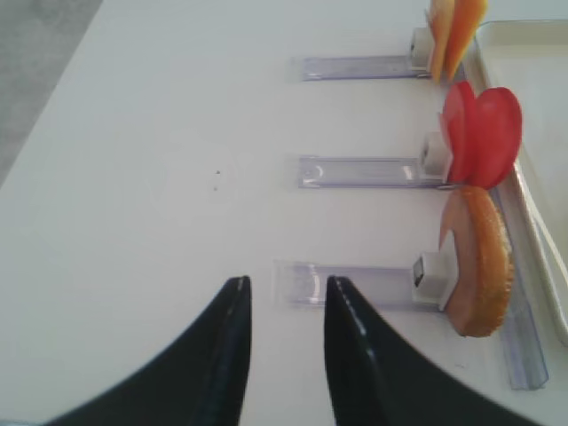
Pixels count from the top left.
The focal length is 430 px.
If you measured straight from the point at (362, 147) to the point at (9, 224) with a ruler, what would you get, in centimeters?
~33.6 centimeters
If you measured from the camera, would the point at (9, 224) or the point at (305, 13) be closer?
The point at (9, 224)
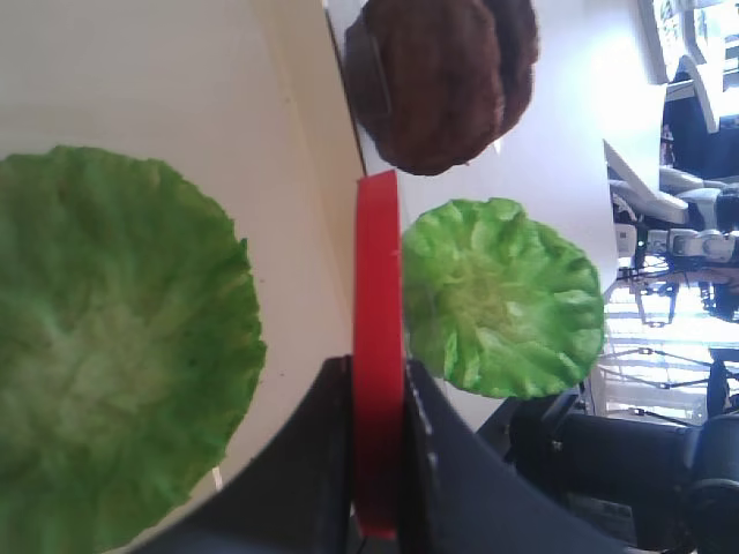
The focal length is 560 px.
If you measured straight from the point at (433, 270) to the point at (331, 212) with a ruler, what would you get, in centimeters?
~7.4 centimeters
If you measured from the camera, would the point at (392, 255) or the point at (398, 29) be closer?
The point at (392, 255)
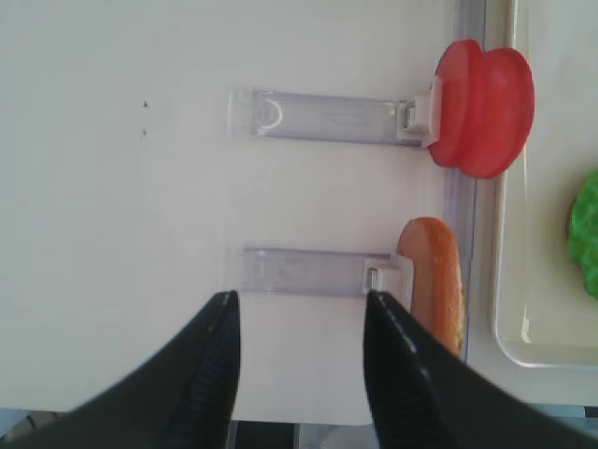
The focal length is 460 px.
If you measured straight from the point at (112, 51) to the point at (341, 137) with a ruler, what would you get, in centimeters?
~18.1 centimeters
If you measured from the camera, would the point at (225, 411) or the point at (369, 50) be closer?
The point at (225, 411)
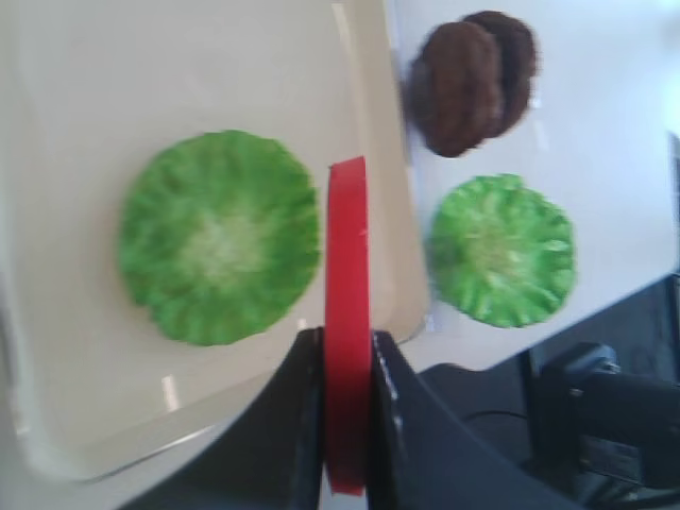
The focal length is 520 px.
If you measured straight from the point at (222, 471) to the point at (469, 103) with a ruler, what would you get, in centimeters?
~31.3 centimeters
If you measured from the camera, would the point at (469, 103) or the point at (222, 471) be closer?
The point at (222, 471)
